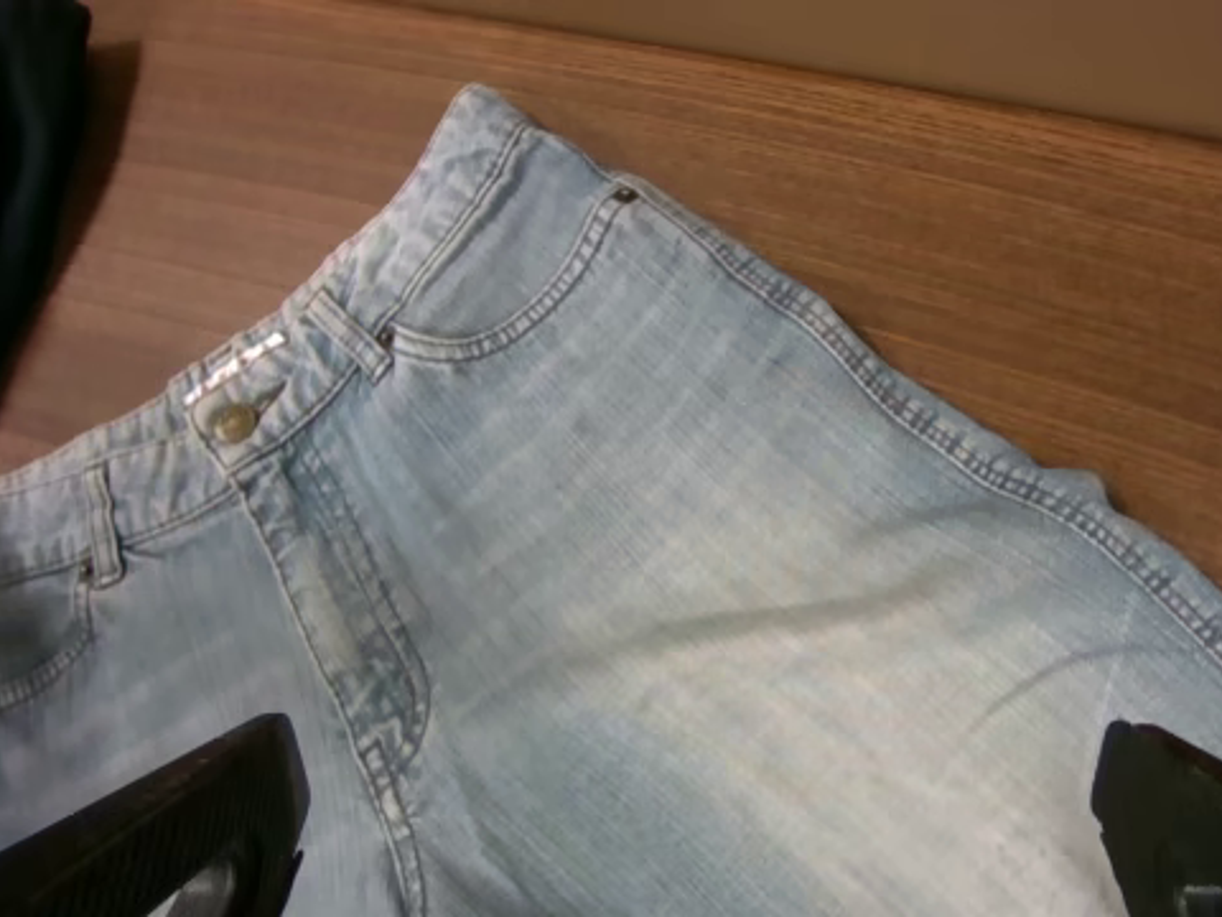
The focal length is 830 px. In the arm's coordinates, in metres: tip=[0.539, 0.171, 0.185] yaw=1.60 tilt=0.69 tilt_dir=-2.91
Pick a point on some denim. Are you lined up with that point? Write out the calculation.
Denim: at (701, 640)
Spot straight below the gripper: (812, 697)
Gap right in the image ≈ -0.038 m
Gap up in the image ≈ 0.018 m
Image right, in the arm's axes = (cos(yaw), sin(yaw)) = (cos(1.60), sin(1.60)) = (-0.029, 1.000)
Image up, in the arm's axes = (-sin(yaw), cos(yaw)) = (-1.000, -0.029)
Move = gap right × image right + gap up × image up = -0.038 × (-0.029, 1.000) + 0.018 × (-1.000, -0.029) = (-0.017, -0.039) m
Goal = tip + move = (0.539, 0.171) + (-0.017, -0.039) = (0.522, 0.132) m
Length of the move = √((-0.017)² + (-0.039)²) = 0.043 m
Lined up (within 0.02 m)? 0.043 ≥ 0.02, so no
